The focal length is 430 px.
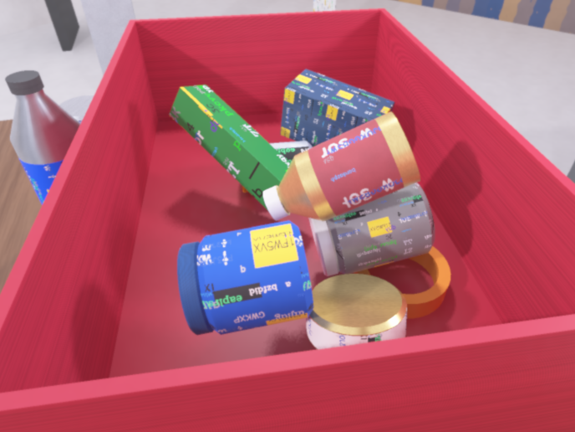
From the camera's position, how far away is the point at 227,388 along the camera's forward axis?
0.712 feet

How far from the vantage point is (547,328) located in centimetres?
22.9

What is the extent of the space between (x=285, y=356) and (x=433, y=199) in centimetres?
40.0

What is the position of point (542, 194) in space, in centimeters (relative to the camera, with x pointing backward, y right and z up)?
(-35.0, 21.2, 1.8)

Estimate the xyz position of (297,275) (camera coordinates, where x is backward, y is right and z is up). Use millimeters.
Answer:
(-306, 7, -43)

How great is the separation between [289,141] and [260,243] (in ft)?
1.34

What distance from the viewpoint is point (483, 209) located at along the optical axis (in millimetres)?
441

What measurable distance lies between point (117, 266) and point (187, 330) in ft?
0.33

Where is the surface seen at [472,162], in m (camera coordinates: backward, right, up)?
(-0.452, 0.198, 0.058)

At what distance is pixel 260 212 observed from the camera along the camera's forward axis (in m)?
0.56

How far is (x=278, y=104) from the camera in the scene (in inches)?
29.96

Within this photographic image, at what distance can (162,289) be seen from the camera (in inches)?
18.43

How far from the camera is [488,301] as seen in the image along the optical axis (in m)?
0.45

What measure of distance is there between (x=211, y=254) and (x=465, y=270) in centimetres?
30.8

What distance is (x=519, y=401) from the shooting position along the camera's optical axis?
281mm

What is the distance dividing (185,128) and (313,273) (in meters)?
0.24

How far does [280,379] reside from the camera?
0.22 meters

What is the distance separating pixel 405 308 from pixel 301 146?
0.28 m
